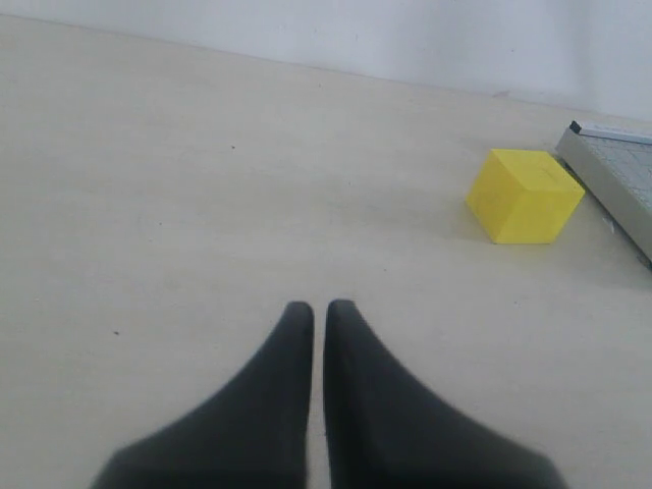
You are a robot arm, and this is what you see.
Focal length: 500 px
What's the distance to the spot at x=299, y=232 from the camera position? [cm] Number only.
39.8

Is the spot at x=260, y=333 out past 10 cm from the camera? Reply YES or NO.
YES

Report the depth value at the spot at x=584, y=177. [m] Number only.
0.547

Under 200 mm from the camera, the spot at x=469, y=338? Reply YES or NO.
NO

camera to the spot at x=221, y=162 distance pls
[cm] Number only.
45.5

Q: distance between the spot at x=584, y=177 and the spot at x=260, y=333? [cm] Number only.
41.4

